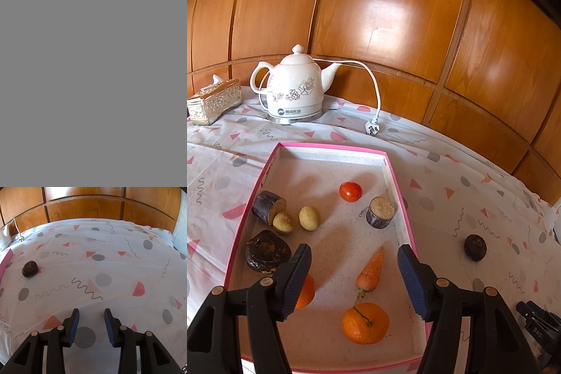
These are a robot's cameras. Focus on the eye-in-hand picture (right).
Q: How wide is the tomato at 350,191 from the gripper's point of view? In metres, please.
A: 0.032m
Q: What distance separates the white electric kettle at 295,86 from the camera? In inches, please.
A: 12.5in
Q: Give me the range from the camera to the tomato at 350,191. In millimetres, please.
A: 231mm
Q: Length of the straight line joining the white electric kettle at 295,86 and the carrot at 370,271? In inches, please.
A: 15.2in
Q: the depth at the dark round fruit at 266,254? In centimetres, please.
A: 14.6cm
